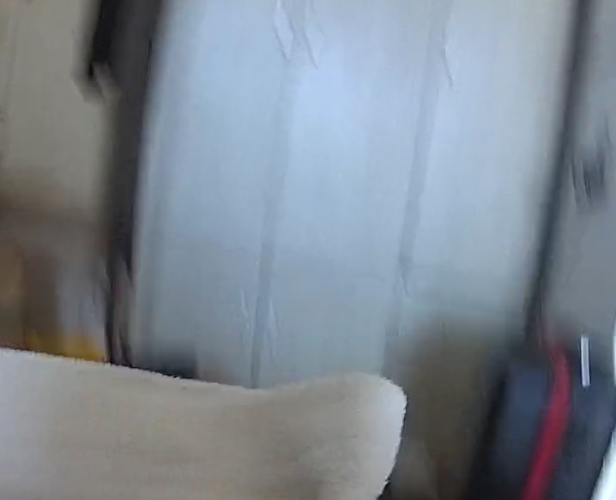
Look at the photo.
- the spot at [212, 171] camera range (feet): 5.4
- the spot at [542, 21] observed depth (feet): 5.3
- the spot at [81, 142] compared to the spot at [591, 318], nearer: spot at [591, 318]
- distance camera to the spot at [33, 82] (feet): 5.9
